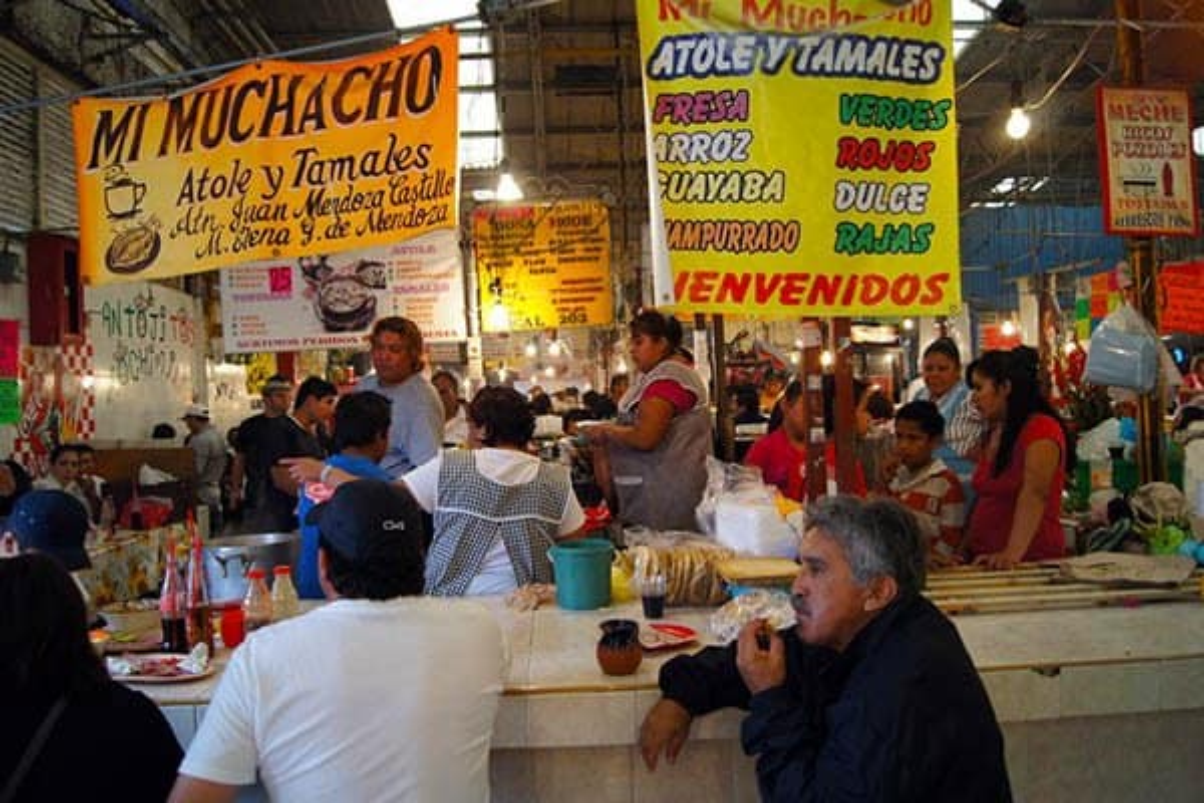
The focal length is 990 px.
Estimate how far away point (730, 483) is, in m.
4.30
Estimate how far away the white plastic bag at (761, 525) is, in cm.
352.9
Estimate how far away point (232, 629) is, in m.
3.02
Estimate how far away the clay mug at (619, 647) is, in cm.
268.0
